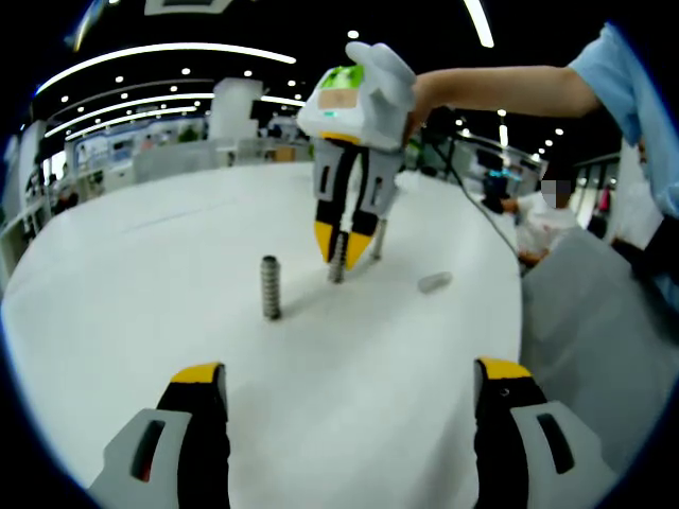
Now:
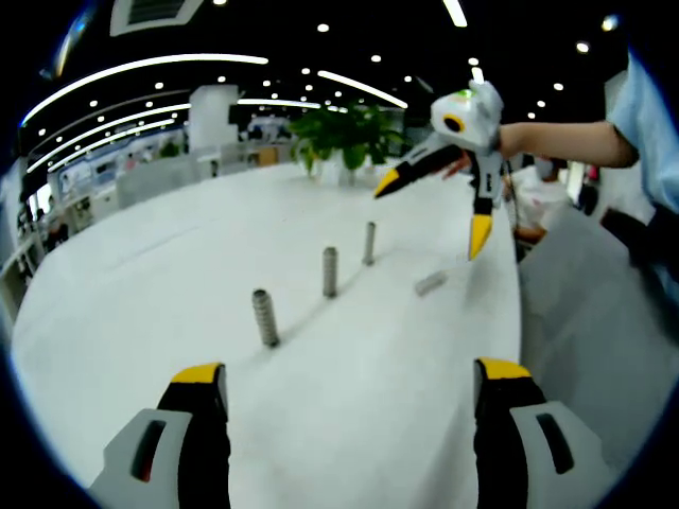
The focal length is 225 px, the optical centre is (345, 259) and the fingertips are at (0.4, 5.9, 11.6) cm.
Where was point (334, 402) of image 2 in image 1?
[331, 383]
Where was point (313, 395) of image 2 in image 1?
[310, 372]
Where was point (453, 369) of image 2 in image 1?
[453, 366]
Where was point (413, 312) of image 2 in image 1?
[416, 308]
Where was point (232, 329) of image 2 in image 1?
[235, 300]
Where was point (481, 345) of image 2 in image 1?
[481, 344]
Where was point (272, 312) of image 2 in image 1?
[278, 281]
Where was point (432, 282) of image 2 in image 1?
[437, 281]
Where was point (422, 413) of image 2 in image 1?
[420, 405]
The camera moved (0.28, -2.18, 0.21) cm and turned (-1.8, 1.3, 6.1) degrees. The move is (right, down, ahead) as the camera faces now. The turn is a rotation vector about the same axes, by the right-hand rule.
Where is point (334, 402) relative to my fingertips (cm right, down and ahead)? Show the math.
In image 1: (331, 383)
Lens distortion: too large to triangulate
Depth ≈ 14.0 cm
Right of the camera ≈ -0.8 cm
Down from the camera ≈ 10.4 cm
Offset = (right, down, depth) - fingertips = (-0.8, 10.4, 14.0) - (0.4, 5.9, 11.6) = (-1.2, 4.5, 2.4) cm
Between the fingers? no
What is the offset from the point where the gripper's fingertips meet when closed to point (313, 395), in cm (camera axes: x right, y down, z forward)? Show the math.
In image 1: (310, 372)
Lens distortion: too large to triangulate
Depth ≈ 14.5 cm
Right of the camera ≈ -2.4 cm
Down from the camera ≈ 10.1 cm
Offset = (right, down, depth) - fingertips = (-2.4, 10.1, 14.5) - (0.4, 5.9, 11.6) = (-2.8, 4.2, 2.9) cm
Between the fingers? no
